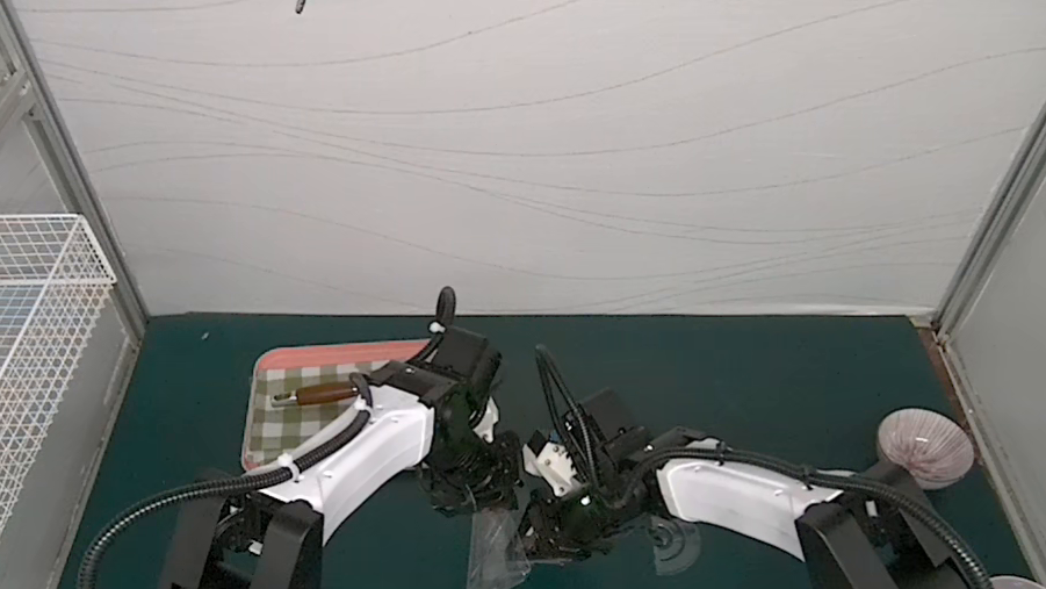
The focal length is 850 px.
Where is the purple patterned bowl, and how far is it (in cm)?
(933, 451), 106.5 cm
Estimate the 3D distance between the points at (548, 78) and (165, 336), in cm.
65.4
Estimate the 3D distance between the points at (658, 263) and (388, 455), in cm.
69.1
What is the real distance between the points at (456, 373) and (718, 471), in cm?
25.5
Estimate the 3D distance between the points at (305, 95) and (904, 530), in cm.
79.4
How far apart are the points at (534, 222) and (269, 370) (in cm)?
41.5
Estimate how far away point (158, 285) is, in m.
1.204
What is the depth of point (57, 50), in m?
0.941
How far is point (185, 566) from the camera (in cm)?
55.0
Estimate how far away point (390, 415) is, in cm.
67.1
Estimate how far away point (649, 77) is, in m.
0.991
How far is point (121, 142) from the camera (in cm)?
102.8
